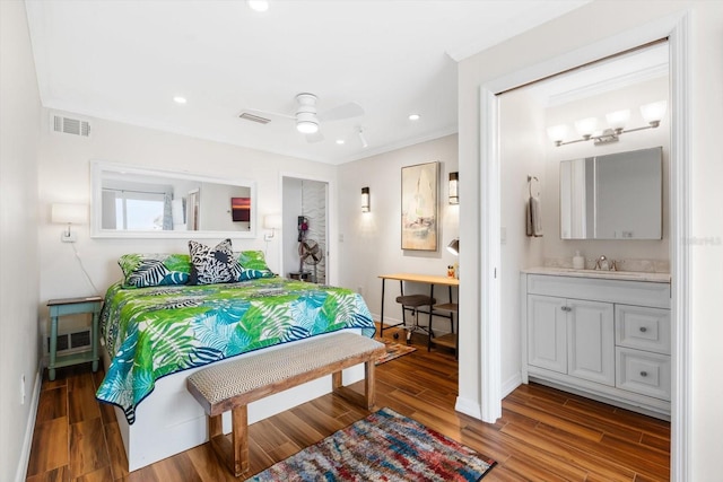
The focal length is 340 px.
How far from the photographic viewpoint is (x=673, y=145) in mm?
1558

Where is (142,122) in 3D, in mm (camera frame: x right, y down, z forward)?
(-2365, -1283, 3693)

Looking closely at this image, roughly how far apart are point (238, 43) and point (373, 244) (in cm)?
325

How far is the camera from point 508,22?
2.08 metres

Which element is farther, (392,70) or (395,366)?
(395,366)

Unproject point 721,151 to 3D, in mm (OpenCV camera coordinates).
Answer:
(1531, -380, 1452)

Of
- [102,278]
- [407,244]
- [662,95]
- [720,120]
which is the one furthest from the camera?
[407,244]

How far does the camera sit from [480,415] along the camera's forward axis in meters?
2.30

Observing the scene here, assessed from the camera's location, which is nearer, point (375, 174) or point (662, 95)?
point (662, 95)

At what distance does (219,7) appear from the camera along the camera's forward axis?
1.94m

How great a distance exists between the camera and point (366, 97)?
125 inches

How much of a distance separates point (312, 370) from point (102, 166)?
314 centimetres

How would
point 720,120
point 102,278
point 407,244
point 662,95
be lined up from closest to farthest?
1. point 720,120
2. point 662,95
3. point 102,278
4. point 407,244

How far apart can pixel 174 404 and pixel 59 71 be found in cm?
271

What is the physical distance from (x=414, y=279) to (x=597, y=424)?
2071 millimetres

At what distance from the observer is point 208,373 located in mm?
1997

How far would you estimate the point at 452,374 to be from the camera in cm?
310

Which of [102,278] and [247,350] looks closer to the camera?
[247,350]

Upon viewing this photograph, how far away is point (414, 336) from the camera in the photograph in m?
4.22

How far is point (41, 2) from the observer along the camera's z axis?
6.26 feet

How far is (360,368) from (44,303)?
2985 millimetres

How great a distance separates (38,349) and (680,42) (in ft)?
16.0

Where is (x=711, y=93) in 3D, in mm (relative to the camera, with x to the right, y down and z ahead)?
(1508, -638, 1473)
